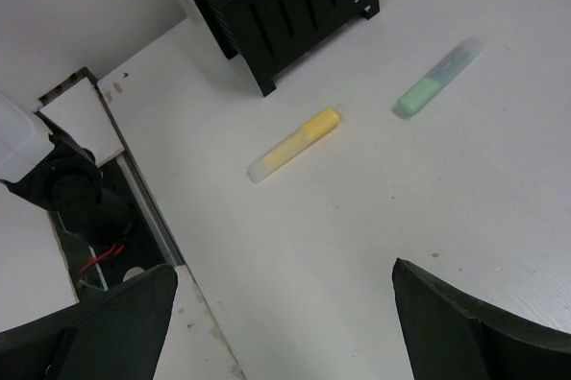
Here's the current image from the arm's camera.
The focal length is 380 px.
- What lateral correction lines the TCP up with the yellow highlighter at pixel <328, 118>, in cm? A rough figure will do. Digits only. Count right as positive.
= +4
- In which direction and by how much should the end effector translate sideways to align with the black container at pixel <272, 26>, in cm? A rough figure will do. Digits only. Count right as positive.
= -2
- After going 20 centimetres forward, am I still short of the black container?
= Yes.
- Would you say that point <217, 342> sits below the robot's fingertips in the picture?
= Yes.
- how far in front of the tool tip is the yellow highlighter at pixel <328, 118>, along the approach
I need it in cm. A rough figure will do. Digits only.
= 28
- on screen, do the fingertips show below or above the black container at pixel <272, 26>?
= Below.
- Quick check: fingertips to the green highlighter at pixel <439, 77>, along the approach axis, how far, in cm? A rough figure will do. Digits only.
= 30
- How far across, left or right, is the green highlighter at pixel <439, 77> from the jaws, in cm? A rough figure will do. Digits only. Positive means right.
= +16
